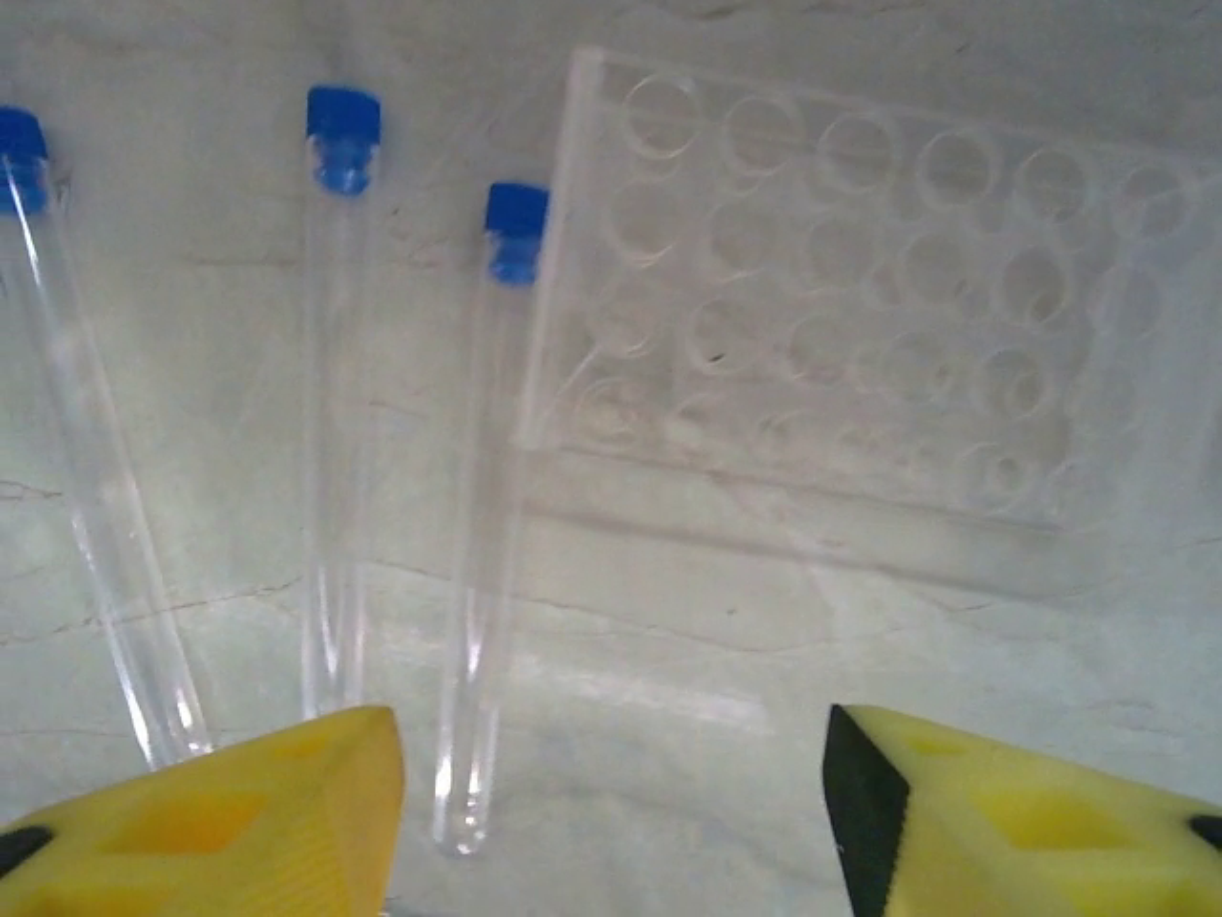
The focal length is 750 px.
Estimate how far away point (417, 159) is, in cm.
17.2
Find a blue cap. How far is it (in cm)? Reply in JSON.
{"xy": [516, 218], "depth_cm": 16.8}
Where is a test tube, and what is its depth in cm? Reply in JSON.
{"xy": [35, 266], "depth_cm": 17.5}
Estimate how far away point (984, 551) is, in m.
0.181
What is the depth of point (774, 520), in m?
0.181
